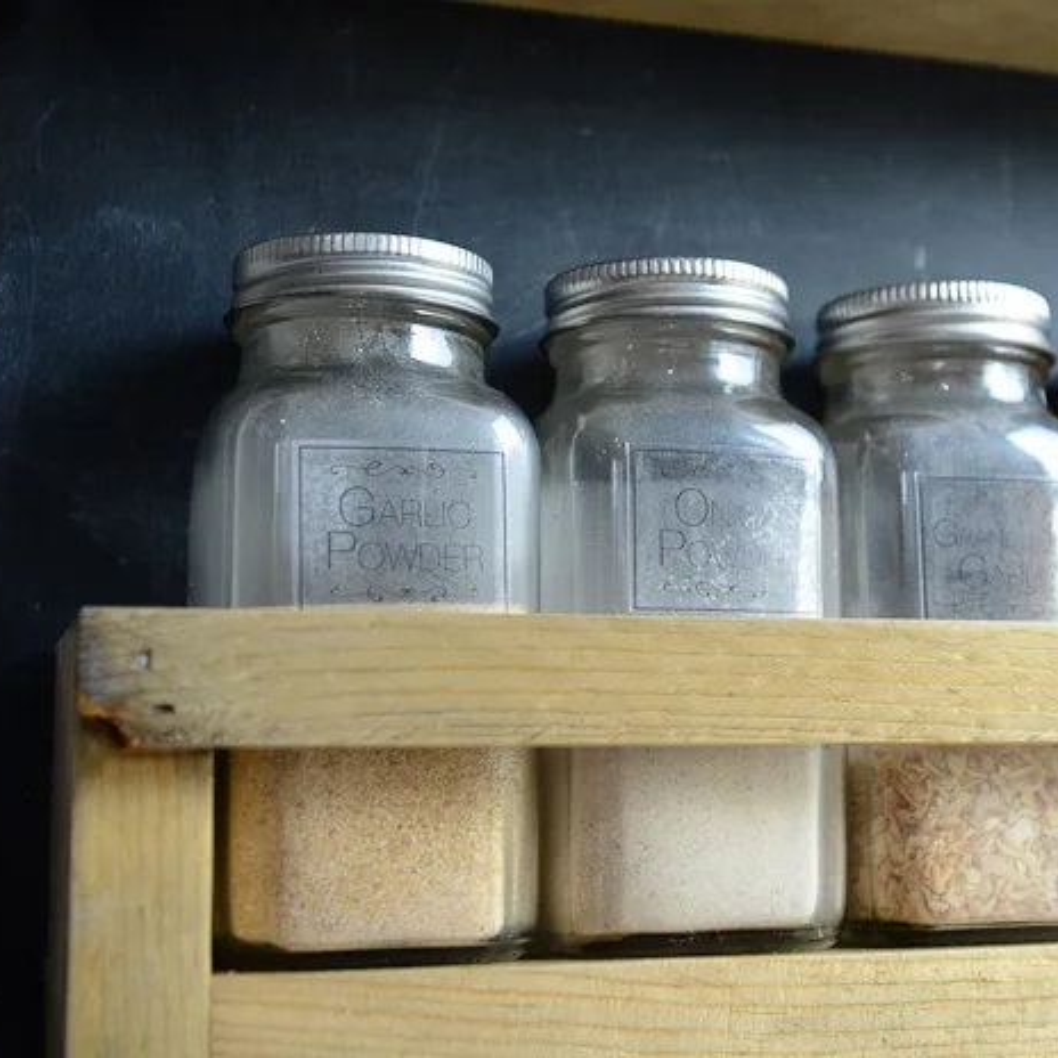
Judging from the image, the silver jar lid located at <365, 272> is about 4.4 centimetres long.
The longest measurement of the clear glass jar filled with white spice located at <368, 527> is around 11.6 centimetres.
Width-wise, the clear glass jar filled with white spice located at <368, 527> comes in at 5.6 centimetres.
distance from the clear glass jar filled with white spice located at <368, 527> to the silver jar lid located at <365, 272> is roughly 4.6 centimetres
